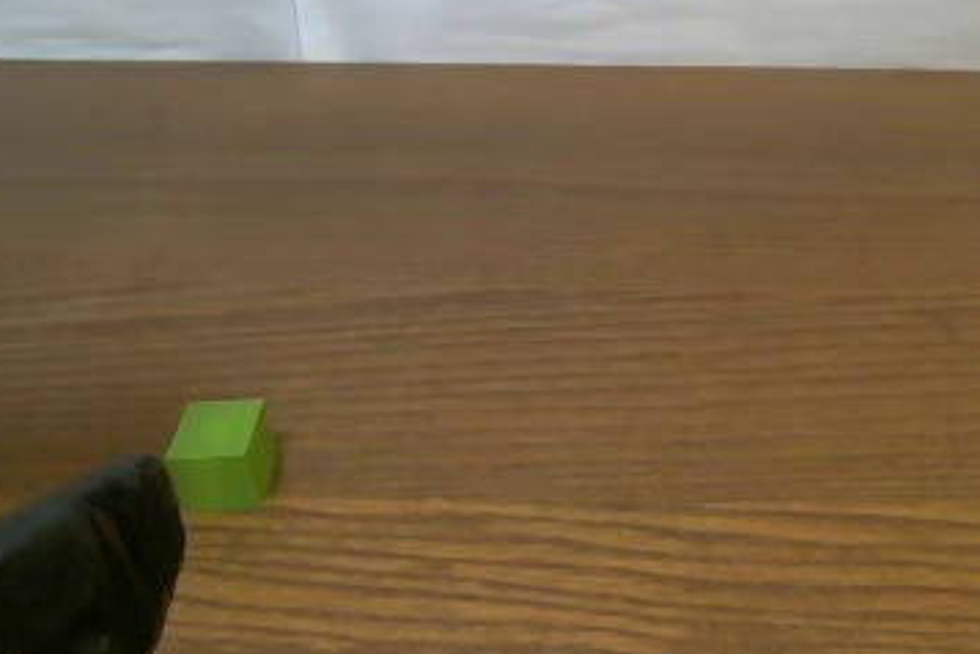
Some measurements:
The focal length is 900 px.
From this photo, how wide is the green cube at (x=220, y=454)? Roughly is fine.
3 centimeters
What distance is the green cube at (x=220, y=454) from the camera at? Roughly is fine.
29 centimeters
